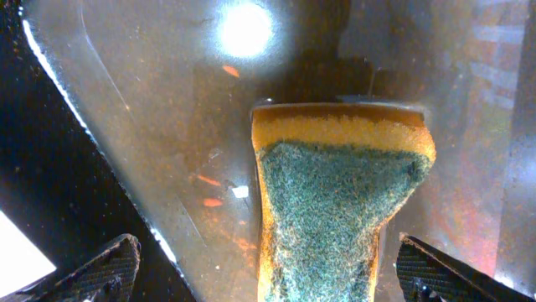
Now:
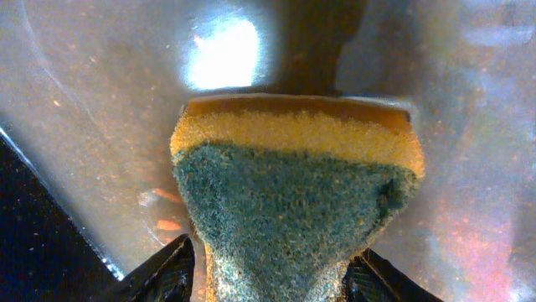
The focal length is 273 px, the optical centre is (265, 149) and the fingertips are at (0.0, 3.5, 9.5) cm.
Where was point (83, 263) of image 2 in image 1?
[136, 232]
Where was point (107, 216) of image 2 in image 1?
[158, 194]
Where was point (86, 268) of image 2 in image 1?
[139, 235]
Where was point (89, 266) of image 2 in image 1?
[140, 233]
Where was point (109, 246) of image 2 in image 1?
[156, 218]
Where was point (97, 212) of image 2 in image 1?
[150, 190]
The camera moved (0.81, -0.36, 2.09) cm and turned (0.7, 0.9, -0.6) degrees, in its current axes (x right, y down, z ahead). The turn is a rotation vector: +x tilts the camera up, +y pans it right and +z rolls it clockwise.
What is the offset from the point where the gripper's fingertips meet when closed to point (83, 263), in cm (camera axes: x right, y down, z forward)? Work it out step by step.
In image 1: (136, 232)
Lens distortion: small
With the camera's turn undone = (136, 232) rotated by (-0.7, -0.9, 0.6) degrees = (129, 235)
Disparity in x = 129 - 83 = 46 px
Pixels from centre = 129 - 265 = -136 px
Depth = (focal length * move right - pixels from centre * move ahead) / disparity = (273 * 0.81 - (-136) * 2.09) / 46 = (221.13 - (-284.24)) / 46 = 505.37 / 46 = 11.0 cm
Right of the camera: about -7.5 cm
Down from the camera: about 4.7 cm
From the fingertips = (right, down, depth) - fingertips = (-7.5, 4.7, 11.0) - (0.0, 3.5, 9.5) = (-7.5, 1.2, 1.5) cm
If I closed now, would that point be between the fingertips? no
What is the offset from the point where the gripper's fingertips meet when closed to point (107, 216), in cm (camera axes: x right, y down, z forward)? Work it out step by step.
In image 1: (158, 194)
Lens distortion: small
With the camera's turn undone = (158, 194) rotated by (-0.7, -0.9, 0.6) degrees = (152, 197)
Disparity in x = 152 - 107 = 45 px
Pixels from centre = 152 - 265 = -113 px
Depth = (focal length * move right - pixels from centre * move ahead) / disparity = (273 * 0.81 - (-113) * 2.09) / 45 = (221.13 - (-236.17)) / 45 = 457.3 / 45 = 10.2 cm
Right of the camera = (x - centre x) * depth / focal length = (107 - 265) * 10.2 / 273 = -5.9 cm
Down from the camera = (y - centre y) * depth / focal length = (216 - 149) * 10.2 / 273 = 2.5 cm
From the fingertips = (right, down, depth) - fingertips = (-5.9, 2.5, 10.2) - (0.0, 3.5, 9.5) = (-5.9, -1.0, 0.7) cm
If I closed now, would that point be between the fingertips? no
